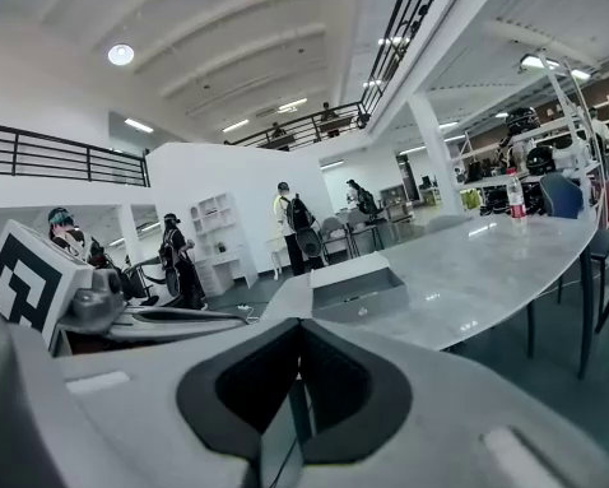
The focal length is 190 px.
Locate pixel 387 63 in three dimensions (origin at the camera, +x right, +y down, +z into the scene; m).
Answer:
(1.728, -3.648, 2.767)

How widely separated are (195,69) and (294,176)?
4395 mm

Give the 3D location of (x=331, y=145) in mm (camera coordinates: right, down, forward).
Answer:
(713, -2524, 4555)

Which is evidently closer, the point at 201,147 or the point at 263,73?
the point at 201,147

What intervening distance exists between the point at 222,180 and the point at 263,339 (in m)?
4.113

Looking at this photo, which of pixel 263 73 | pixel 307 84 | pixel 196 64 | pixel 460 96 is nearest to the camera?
pixel 460 96

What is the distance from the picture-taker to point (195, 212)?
12.107 feet

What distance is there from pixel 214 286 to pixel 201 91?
575.7 centimetres

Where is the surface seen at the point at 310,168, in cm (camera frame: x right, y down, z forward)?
(11.1, -145.0, 353.4)

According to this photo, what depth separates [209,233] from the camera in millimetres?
3760

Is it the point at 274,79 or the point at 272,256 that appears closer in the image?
the point at 272,256

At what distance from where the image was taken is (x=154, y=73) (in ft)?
10.277

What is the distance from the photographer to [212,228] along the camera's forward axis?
3.703 meters

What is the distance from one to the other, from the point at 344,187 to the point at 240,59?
185.24 inches

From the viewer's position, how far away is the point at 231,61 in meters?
3.749

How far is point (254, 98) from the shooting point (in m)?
5.521

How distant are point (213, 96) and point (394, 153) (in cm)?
597.5

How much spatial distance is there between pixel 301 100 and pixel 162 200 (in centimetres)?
557.8

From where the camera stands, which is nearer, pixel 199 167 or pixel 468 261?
pixel 468 261

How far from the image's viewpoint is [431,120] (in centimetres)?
232.8

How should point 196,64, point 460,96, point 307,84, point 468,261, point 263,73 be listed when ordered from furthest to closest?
point 307,84 > point 263,73 > point 196,64 > point 460,96 > point 468,261

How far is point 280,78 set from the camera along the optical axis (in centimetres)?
485.0

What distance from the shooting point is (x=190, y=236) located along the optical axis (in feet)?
12.469
